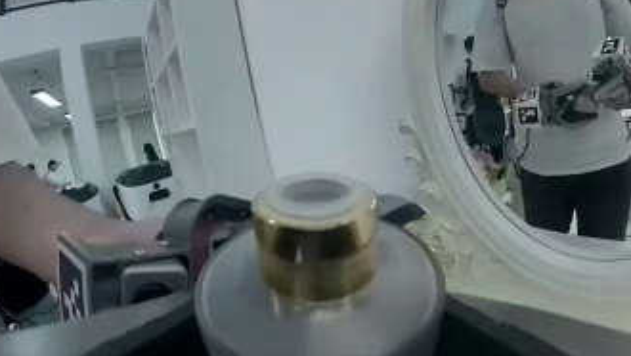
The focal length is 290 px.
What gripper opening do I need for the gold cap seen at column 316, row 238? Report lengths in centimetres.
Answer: 2.6 centimetres wide.
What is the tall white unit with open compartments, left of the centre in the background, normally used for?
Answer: Storing or displaying things
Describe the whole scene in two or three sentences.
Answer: A gripper holds a rounded, frosted container with a shiny gold-coloured collar in a bright room with white walls and shelving. On the right, an oval mirror in a decorative white frame reflects a person in a light T-shirt and dark trousers. An arm is visible on the left, with other people further back.
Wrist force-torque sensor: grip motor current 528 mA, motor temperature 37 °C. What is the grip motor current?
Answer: 528 mA
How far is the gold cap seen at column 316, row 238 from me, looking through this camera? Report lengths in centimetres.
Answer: About 5.7 centimetres.
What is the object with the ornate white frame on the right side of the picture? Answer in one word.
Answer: Mirror
